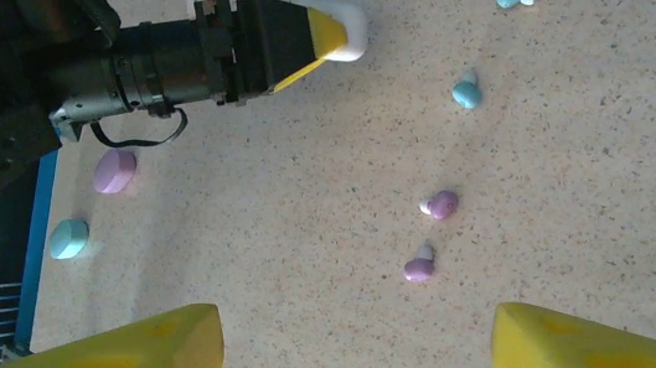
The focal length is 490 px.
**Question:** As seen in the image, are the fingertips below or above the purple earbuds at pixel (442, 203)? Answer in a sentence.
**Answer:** The fingertips appear below the purple earbuds at pixel (442, 203) in the image.

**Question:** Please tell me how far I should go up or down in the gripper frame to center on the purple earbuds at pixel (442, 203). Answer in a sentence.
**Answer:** Move the gripper 116 millimetres down.

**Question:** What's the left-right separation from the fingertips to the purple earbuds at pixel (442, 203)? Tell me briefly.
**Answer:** Estimate: 64 millimetres right.

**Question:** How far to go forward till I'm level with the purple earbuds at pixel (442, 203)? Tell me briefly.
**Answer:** Approximately 224 millimetres.

